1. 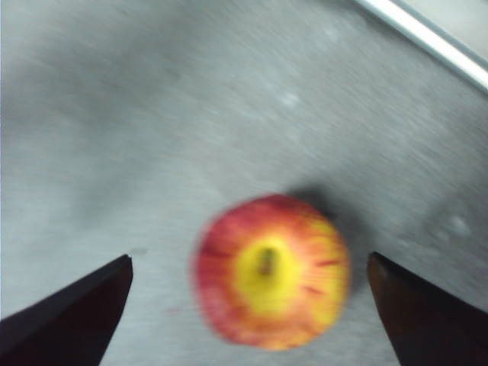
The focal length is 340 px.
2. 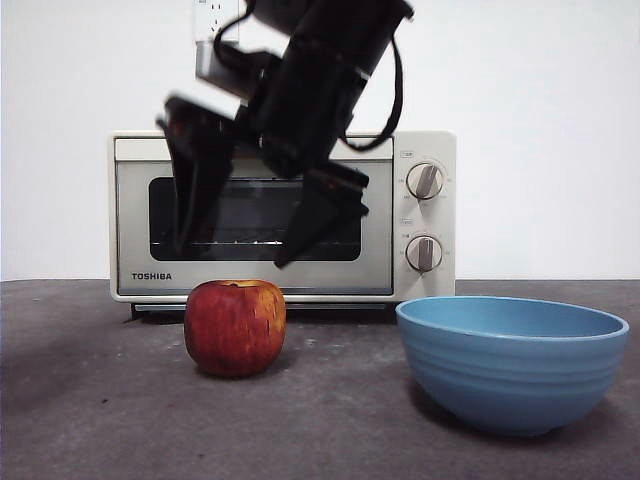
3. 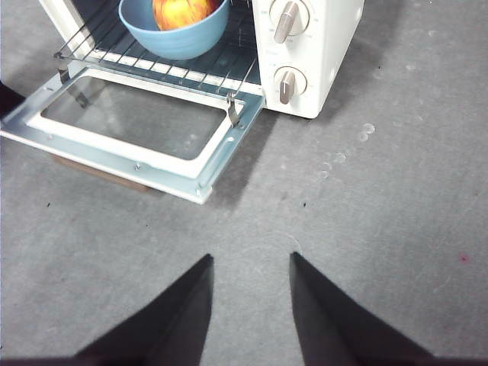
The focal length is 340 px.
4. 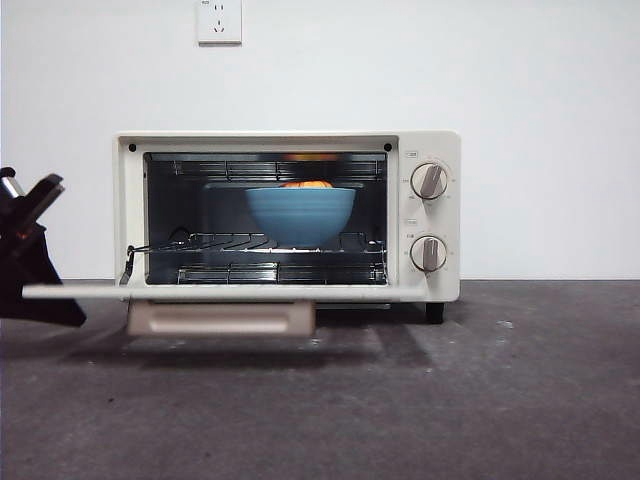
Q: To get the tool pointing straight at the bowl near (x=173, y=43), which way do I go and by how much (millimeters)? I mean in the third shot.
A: 77 millimetres left / 77 millimetres up.
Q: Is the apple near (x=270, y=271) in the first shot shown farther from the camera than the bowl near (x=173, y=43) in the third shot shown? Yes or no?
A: No.
